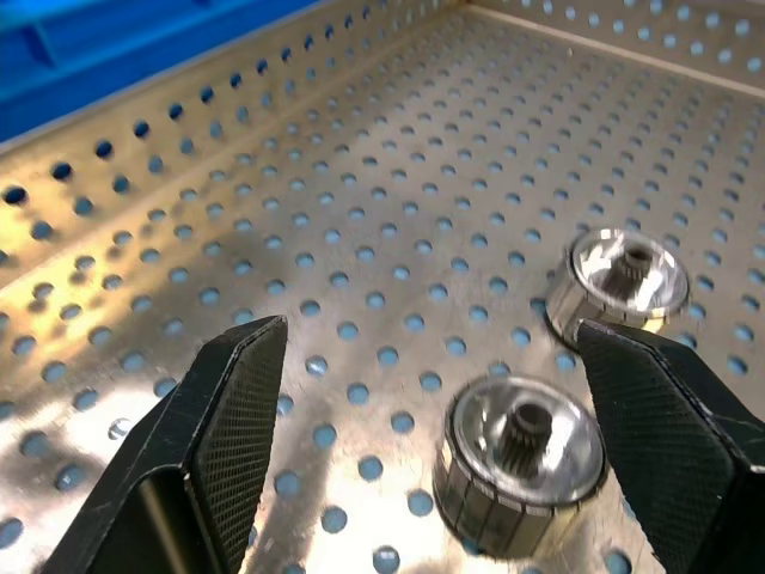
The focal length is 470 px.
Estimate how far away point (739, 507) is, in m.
0.058
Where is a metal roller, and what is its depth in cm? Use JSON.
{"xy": [521, 459], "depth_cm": 10.2}
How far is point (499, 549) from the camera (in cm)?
11.1
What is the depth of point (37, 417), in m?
0.131
